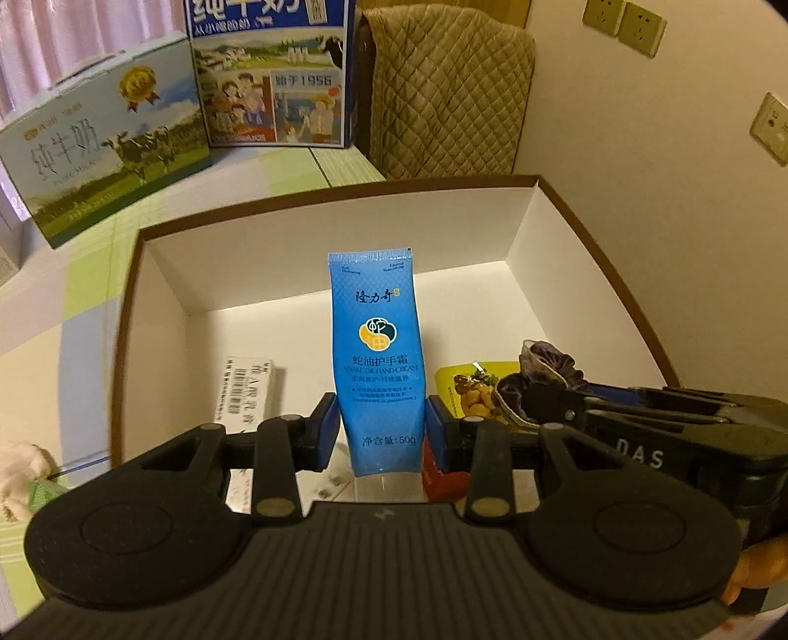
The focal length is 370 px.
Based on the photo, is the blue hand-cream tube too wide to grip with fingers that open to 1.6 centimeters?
Yes.
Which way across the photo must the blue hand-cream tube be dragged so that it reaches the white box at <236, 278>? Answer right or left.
Left.
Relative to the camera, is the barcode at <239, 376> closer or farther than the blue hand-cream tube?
Farther.
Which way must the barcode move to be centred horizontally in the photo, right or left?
Right.
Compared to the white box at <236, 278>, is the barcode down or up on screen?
Down.
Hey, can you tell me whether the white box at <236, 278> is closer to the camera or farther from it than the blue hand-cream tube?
Farther.
